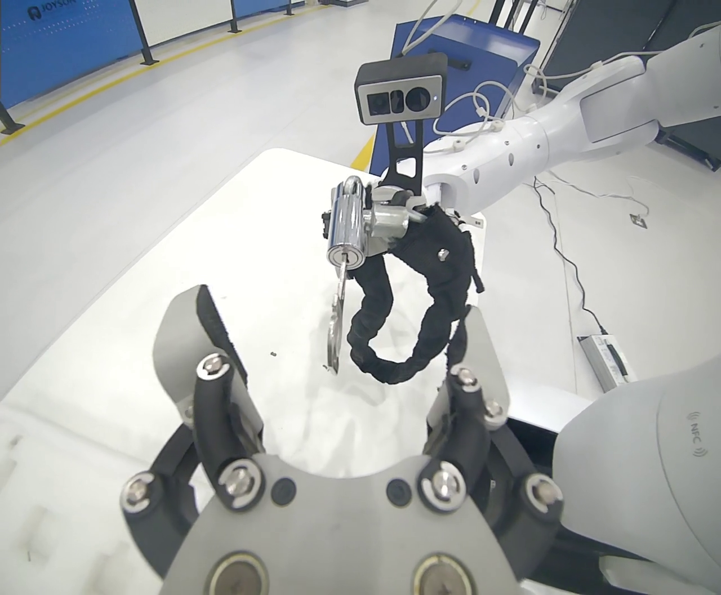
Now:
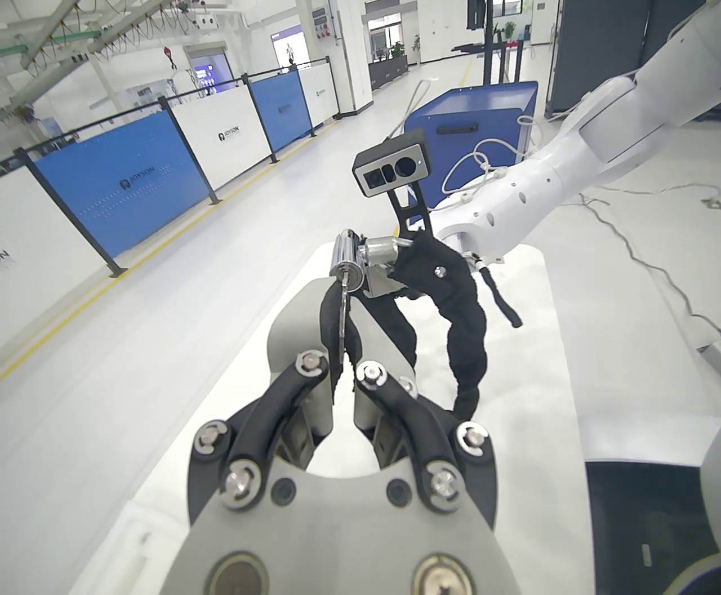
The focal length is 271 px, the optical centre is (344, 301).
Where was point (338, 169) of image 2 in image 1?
[312, 65]
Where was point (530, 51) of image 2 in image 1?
[543, 11]
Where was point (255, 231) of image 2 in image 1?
[194, 113]
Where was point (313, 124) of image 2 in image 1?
[292, 1]
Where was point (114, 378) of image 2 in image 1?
out of view
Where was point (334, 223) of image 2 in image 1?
[295, 127]
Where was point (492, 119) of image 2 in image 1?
[487, 62]
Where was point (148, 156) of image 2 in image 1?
out of view
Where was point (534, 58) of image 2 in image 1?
[543, 18]
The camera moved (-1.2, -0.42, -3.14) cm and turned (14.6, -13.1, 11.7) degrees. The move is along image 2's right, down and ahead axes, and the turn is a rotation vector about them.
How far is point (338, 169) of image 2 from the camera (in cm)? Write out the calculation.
In image 1: (312, 65)
Lens distortion: too large to triangulate
Estimated depth ≈ 326.7 cm
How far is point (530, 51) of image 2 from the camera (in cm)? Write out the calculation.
In image 1: (543, 11)
Lens distortion: too large to triangulate
Estimated depth ≈ 402.4 cm
